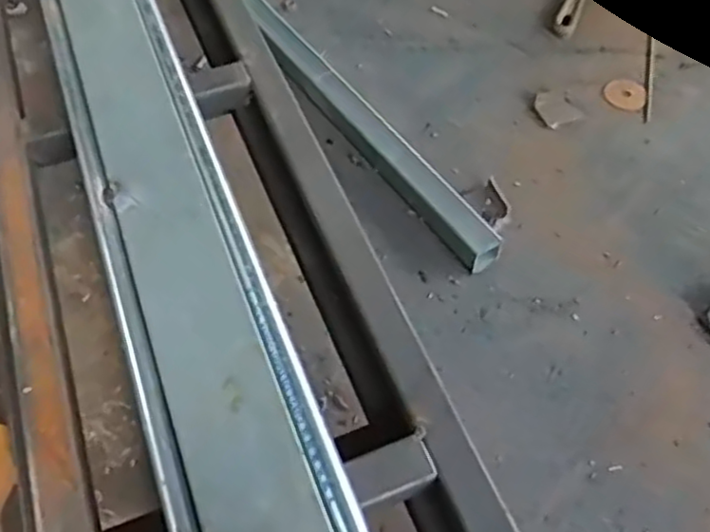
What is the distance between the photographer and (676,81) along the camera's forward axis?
1018 millimetres

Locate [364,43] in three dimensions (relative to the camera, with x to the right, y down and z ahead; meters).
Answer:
(0.016, -0.350, 1.074)

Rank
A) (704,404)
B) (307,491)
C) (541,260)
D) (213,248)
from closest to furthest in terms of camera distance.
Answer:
(307,491)
(213,248)
(704,404)
(541,260)

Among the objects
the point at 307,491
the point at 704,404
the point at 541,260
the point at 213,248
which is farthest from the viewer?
the point at 541,260

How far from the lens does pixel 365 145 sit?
0.949 meters

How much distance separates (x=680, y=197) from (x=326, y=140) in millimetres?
476

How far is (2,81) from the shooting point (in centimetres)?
82.2

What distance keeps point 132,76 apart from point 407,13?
1.733 feet

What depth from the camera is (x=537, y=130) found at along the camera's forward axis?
0.963 meters

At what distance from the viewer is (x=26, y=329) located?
0.629 m

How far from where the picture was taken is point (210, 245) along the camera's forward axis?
2.138 feet

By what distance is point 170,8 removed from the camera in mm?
1160

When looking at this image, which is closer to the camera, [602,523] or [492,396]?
[602,523]

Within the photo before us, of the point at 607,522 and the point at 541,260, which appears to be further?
the point at 541,260

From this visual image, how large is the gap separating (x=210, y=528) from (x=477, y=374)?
36.0 centimetres

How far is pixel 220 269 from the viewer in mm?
636

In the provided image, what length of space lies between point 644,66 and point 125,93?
2.483 ft

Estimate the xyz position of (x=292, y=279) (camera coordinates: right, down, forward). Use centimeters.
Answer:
(-7.5, 1.7, 82.6)

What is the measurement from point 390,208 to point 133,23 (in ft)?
1.283

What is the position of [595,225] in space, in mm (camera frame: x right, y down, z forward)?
(306, -51, 869)

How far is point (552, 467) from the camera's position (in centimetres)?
69.6

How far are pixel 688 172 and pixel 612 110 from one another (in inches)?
5.51

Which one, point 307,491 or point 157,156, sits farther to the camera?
point 157,156
